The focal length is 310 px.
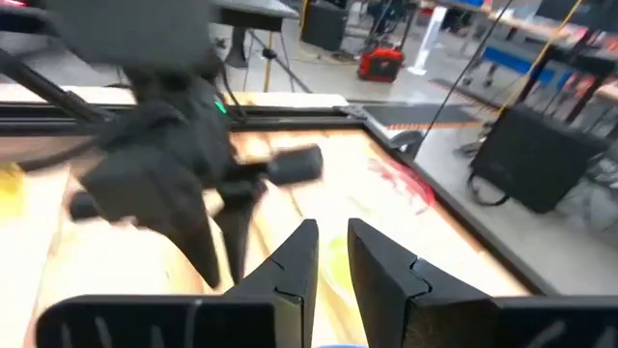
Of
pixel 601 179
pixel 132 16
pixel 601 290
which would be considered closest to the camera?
pixel 132 16

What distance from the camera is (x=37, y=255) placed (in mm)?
303

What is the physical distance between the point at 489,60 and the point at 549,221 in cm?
292.8

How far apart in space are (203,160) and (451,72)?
209.43 inches

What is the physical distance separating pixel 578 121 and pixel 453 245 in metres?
2.64

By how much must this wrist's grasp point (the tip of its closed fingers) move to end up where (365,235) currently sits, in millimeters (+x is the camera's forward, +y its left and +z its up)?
(-18, -7, 1)

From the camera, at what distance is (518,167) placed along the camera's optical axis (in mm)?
2042

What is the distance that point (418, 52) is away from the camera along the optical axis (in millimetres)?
4409

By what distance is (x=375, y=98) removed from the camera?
127.60 inches

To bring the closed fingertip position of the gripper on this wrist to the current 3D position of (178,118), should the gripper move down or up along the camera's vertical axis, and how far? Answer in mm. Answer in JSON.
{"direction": "up", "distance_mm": 50}

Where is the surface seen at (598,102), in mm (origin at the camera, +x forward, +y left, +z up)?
(2158, -2030, 506)

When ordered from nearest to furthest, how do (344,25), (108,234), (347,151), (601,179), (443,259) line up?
1. (108,234)
2. (443,259)
3. (347,151)
4. (601,179)
5. (344,25)

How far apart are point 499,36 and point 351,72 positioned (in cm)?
204.6

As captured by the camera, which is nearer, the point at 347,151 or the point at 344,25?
the point at 347,151

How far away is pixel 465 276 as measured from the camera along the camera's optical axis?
0.40 m

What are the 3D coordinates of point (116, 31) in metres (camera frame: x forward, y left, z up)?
(0.127, 0.078, 0.059)

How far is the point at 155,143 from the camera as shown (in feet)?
0.52

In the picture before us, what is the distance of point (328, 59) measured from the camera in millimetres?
4033

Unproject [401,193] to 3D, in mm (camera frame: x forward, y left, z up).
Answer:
(522, -158, -30)

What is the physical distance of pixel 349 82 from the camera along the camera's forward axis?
347.1 centimetres

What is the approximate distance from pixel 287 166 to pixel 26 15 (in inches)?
34.98

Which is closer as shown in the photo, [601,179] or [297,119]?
[297,119]

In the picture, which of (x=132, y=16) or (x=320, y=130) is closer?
(x=132, y=16)

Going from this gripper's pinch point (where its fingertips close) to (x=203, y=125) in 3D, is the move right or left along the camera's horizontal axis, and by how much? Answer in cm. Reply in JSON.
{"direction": "left", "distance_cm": 7.2}

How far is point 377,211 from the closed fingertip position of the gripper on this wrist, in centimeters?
37.8

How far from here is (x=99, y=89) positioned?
0.59 metres

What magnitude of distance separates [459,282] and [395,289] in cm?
1.3
